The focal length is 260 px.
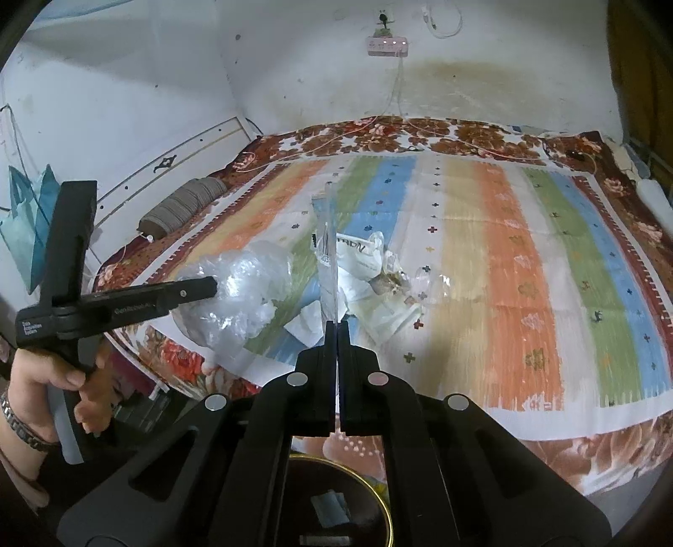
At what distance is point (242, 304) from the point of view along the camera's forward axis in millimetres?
210

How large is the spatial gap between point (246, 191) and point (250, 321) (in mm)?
833

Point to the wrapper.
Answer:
(326, 253)

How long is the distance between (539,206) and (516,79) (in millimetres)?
702

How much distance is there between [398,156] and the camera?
858 mm

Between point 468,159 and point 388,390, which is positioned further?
point 468,159

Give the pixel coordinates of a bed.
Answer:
(483, 261)

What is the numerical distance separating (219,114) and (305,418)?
1603 millimetres

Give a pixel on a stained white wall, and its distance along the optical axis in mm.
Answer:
[483, 84], 770 mm

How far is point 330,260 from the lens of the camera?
134mm

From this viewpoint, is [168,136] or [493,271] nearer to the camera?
[493,271]

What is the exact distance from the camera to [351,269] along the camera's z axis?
438 mm

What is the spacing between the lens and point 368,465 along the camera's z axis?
239 mm

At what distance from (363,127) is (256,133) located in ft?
2.311

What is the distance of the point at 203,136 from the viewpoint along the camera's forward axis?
114.4 centimetres

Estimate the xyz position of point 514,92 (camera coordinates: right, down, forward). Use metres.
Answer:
(0.778, -0.747, 0.717)

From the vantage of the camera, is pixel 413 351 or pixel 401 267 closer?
pixel 413 351

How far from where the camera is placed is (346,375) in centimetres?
8.5

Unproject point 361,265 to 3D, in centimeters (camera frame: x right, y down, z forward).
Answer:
(4.5, -0.1, 42.5)

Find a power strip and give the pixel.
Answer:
(386, 44)

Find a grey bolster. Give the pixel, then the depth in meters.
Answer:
[181, 206], 0.866 meters

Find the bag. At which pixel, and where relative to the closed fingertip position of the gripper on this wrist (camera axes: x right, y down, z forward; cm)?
(240, 299), offset (-8.2, -0.8, 8.2)

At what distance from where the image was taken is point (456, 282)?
401 millimetres
